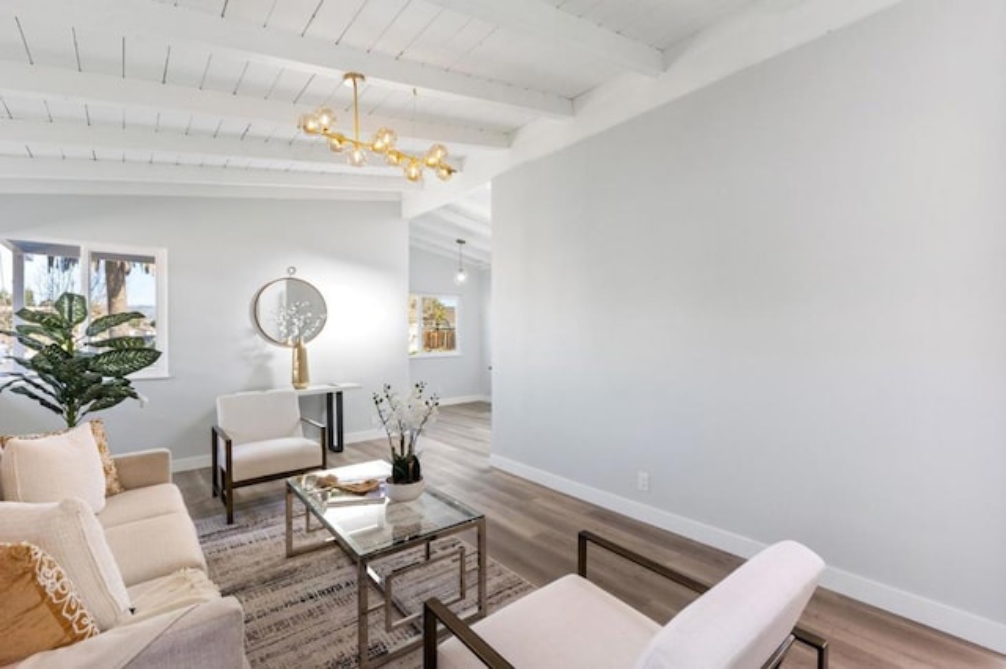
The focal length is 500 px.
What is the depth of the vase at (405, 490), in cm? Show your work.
Opposite edges: (386, 492), (424, 488)
Physical span ~ 18.9 cm
Span in the image = sqrt((424 - 386)**2 + (492 - 488)**2) = 38 px
Depth = focal length * physical span / span in the image = 500 * 18.9 / 38 = 248.7 cm
